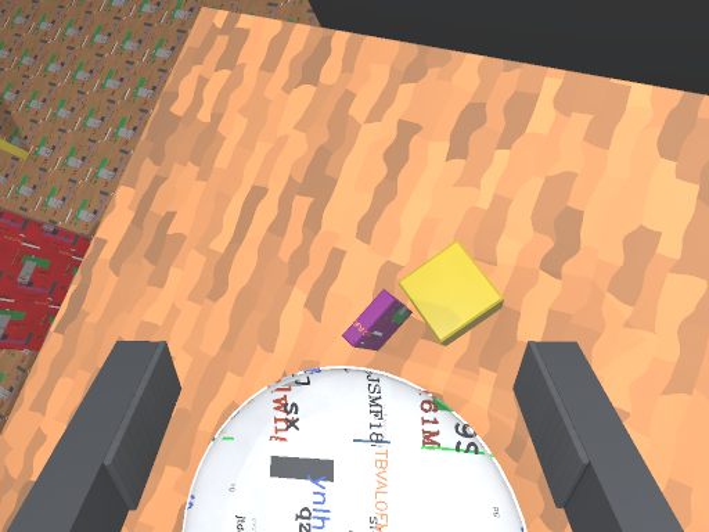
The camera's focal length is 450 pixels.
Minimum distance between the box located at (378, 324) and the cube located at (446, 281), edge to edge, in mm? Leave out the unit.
5
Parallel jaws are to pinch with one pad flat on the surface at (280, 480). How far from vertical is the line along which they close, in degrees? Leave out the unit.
0
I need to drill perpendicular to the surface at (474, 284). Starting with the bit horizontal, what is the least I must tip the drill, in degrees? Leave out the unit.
90
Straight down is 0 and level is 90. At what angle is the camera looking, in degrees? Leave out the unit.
20
